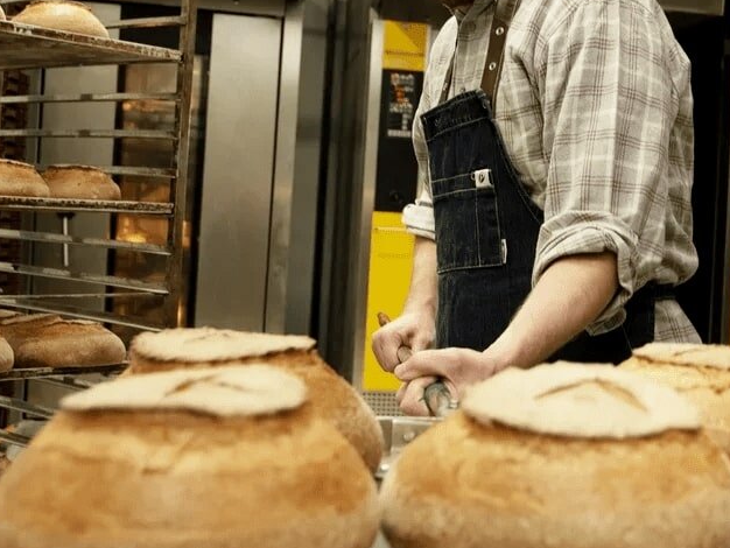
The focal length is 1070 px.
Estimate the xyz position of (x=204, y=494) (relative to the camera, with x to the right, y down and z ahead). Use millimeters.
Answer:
(-100, 139, 697)

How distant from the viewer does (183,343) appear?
0.92 meters

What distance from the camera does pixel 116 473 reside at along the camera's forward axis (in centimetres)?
70

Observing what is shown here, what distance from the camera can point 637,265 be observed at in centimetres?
131

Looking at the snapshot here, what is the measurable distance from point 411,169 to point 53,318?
2.41 meters

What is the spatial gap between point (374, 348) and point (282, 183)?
10.4 ft

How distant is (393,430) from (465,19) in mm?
779

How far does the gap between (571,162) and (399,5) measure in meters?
3.44

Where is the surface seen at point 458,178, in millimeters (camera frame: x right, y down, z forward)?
(144, -145, 1615)

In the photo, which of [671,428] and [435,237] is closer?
[671,428]

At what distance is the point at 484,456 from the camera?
2.59 ft

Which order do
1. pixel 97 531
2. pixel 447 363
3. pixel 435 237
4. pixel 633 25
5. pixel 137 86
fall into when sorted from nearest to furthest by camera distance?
1. pixel 97 531
2. pixel 447 363
3. pixel 633 25
4. pixel 435 237
5. pixel 137 86

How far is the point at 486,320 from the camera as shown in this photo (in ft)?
5.26

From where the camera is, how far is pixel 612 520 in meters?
0.73

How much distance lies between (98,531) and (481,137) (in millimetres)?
1004

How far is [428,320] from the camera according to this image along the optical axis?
182 centimetres

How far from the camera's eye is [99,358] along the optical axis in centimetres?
248

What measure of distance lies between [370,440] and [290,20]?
3.88m

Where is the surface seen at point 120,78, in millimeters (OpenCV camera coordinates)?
(-1006, -816, 4556)

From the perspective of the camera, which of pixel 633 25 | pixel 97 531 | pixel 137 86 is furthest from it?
pixel 137 86

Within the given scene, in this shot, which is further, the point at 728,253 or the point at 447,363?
the point at 728,253

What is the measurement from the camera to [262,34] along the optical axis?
460 cm

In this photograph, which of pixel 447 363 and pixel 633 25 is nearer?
pixel 447 363
